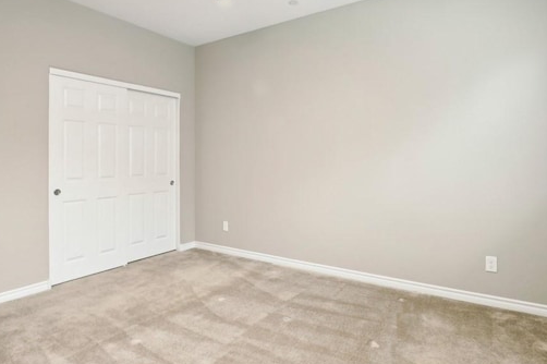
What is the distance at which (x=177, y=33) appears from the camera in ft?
13.2

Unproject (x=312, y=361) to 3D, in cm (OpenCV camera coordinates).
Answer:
(24, 109, 198)

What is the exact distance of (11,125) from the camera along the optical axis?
2.96m

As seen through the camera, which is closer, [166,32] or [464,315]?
[464,315]

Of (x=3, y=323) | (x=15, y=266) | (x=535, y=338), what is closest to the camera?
(x=535, y=338)

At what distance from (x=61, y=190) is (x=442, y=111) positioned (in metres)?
3.76

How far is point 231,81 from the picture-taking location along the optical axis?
416 cm

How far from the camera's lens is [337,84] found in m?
3.30

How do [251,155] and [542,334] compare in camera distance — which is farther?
[251,155]

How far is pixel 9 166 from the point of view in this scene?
2965 mm

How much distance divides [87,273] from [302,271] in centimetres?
230

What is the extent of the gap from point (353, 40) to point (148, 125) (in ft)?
8.80

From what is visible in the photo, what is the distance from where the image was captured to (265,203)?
393 cm

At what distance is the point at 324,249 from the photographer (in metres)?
3.50

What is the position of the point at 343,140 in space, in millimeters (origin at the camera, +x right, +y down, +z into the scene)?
(747, -448, 3291)

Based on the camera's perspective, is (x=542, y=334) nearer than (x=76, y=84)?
Yes

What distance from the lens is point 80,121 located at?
135 inches

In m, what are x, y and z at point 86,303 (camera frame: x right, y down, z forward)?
(-1.59, 1.03, 2.87)

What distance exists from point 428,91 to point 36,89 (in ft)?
12.1

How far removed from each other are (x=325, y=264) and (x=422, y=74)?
2170mm

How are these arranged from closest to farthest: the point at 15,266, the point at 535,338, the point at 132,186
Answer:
1. the point at 535,338
2. the point at 15,266
3. the point at 132,186

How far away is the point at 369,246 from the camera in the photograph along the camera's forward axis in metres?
3.21

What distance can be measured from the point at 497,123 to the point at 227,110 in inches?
120
